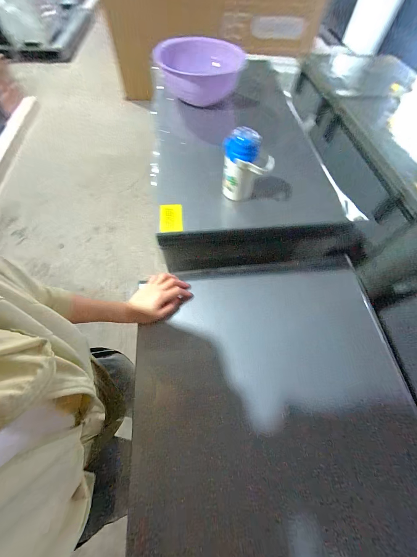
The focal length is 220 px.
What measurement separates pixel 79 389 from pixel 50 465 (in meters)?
0.07

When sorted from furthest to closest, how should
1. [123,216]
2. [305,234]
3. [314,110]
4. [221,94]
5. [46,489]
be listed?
[123,216], [314,110], [221,94], [305,234], [46,489]

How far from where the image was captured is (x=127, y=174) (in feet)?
5.81

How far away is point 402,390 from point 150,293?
2.005 feet

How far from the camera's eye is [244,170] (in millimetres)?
567

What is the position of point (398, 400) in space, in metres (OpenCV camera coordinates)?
(0.431, 0.275, 0.489)

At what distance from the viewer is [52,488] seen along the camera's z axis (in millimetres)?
238

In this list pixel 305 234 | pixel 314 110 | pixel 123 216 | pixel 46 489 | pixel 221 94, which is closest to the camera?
pixel 46 489

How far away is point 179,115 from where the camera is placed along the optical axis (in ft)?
3.35

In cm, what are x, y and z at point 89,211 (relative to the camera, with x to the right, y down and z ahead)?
(-99.6, -56.9, 183.6)

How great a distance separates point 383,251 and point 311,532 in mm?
692

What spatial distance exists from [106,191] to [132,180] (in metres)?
0.24

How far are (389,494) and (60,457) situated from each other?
58.0 centimetres

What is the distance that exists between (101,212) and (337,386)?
197.0 cm

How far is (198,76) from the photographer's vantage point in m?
0.78

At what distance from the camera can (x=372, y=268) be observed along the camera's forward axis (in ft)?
2.12

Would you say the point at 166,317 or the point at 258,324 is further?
the point at 258,324

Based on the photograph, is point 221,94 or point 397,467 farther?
point 221,94

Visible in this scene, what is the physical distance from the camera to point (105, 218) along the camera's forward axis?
182.6 centimetres

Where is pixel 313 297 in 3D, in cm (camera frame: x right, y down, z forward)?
(28.1, 5.0, 57.5)

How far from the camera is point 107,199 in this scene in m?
1.81

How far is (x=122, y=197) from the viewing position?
1.79 meters
